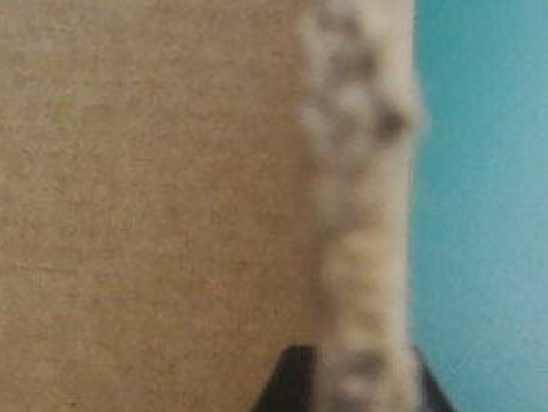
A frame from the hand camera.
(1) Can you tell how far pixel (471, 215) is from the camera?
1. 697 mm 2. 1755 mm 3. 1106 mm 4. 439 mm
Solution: 4. 439 mm
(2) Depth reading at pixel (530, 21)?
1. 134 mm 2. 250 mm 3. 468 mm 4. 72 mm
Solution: 3. 468 mm
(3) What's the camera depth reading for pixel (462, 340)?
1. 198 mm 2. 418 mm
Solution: 2. 418 mm
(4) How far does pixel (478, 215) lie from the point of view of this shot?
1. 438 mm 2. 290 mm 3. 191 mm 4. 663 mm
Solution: 1. 438 mm
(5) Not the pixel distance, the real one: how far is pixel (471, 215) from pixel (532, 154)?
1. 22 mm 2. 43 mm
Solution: 2. 43 mm
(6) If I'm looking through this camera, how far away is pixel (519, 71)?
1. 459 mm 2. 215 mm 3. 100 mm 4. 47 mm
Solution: 1. 459 mm
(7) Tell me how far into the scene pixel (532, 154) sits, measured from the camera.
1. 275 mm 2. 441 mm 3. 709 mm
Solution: 2. 441 mm
